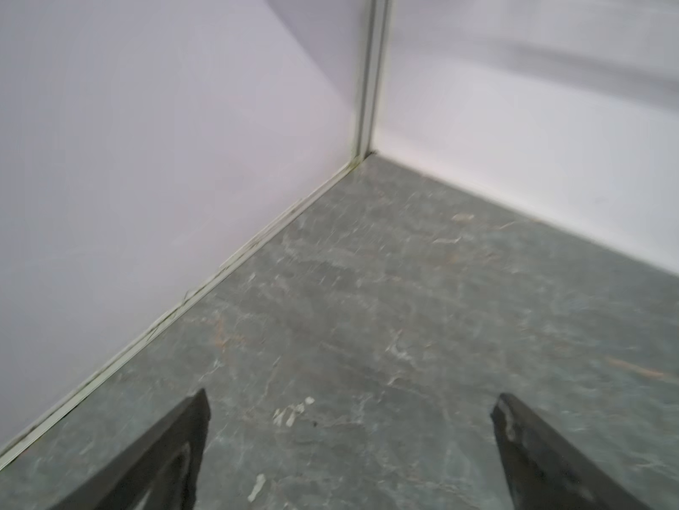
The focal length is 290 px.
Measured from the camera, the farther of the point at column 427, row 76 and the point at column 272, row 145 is the point at column 427, row 76.
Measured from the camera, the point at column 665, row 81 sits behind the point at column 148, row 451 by 260 millimetres.
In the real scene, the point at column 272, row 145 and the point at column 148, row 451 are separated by 363 millimetres, point to point.
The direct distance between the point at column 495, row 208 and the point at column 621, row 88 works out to 195 millimetres.
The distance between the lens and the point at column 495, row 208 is 465 millimetres.
